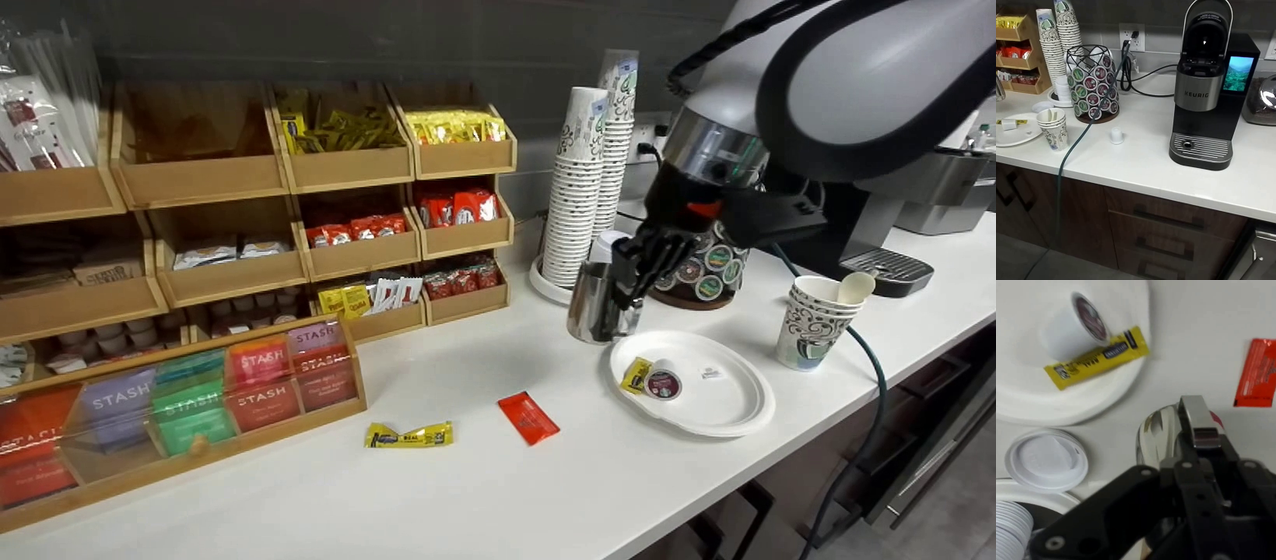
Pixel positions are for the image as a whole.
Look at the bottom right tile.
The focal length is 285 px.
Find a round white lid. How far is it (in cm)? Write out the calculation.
Pixel: (1046, 459)
Opposite edges: (1004, 459), (1088, 462)
Apparent size = √((1088 − 1004)² + (462 − 459)²) = 84 px
Actual size ≈ 9.6 cm
Depth = focal length × actual size / apparent size = 285 × 9.6 / 84 = 32.6 cm
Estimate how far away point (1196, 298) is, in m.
0.278
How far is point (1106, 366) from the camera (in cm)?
28.5
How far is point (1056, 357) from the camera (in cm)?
26.4
